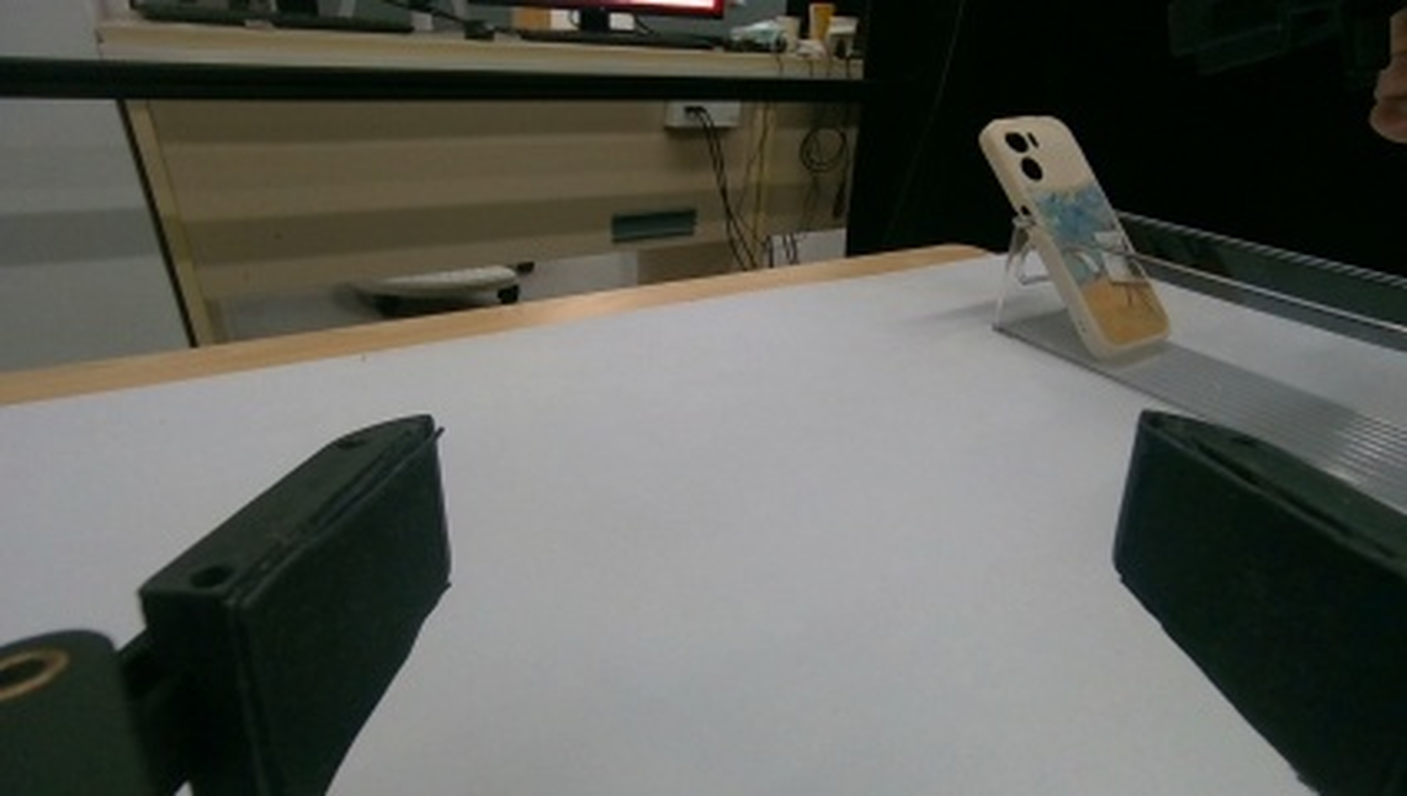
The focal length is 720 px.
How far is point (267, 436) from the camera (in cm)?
30.9
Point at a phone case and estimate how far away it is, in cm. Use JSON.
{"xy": [1033, 154], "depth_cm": 45.8}
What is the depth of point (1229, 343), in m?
0.471
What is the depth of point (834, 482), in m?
0.303
